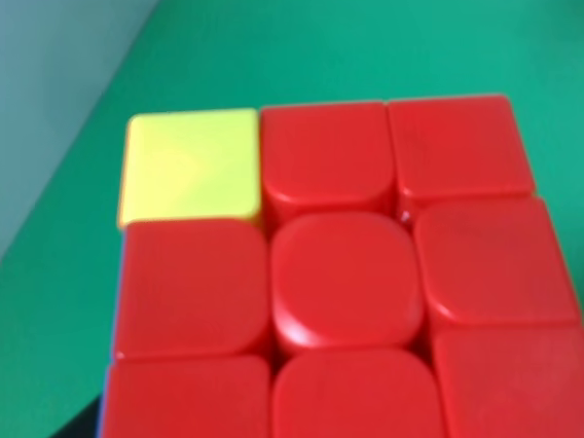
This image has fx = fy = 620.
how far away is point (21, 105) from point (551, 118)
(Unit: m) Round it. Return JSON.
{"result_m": 0.44}
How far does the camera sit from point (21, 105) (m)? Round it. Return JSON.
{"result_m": 0.57}
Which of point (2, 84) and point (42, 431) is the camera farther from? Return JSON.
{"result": "point (2, 84)"}
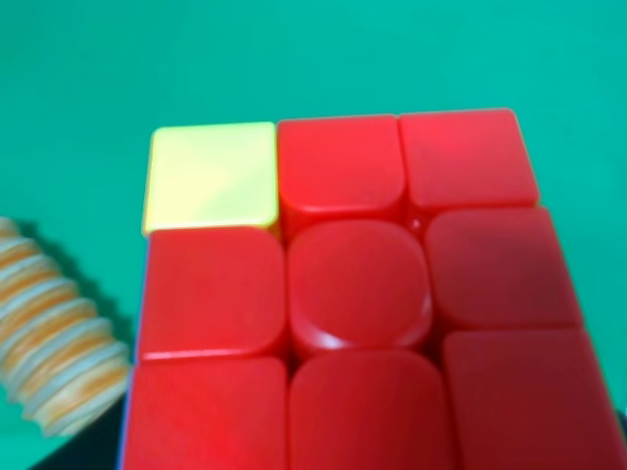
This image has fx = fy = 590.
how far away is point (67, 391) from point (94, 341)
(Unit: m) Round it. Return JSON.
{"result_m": 0.03}
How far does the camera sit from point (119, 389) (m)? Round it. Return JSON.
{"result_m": 0.30}
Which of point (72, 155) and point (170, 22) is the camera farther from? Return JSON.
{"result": "point (170, 22)"}
